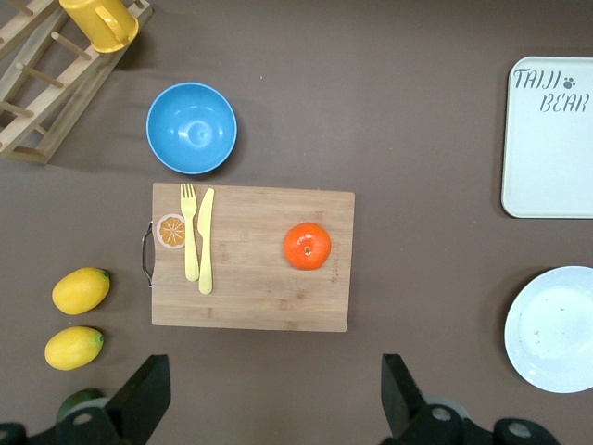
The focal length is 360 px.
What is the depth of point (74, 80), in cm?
51.3
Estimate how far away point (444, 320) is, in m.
0.628
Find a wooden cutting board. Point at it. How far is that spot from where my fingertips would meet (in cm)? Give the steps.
Where the fingertips would meet: at (276, 362), depth ≈ 16.4 cm
Wooden cutting board: at (260, 292), depth ≈ 60.1 cm
Ahead = object depth − fingertip depth = 60.1 − 16.4 = 43.7 cm
Right of the fingertips ≈ -5.4 cm
Down from the fingertips ≈ 4.8 cm
Straight-line distance = √(ahead² + right² + down²) = √(43.7² + (-5.4)² + 4.8²) = 44.3 cm
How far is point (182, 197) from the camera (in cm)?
58.1
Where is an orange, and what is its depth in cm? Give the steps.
Location: (308, 241)
Edges: (283, 246), (331, 246)
Size in the image = 331 − 283 = 48 px
Actual size ≈ 7.2 cm
Distance = focal length × actual size / size in the image = 360 × 7.2 / 48 = 54.0 cm
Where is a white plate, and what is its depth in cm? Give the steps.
Location: (548, 328)
Edges: (548, 272), (548, 390)
Size in the image = 390 − 272 = 118 px
Actual size ≈ 21.2 cm
Distance = focal length × actual size / size in the image = 360 × 21.2 / 118 = 64.7 cm
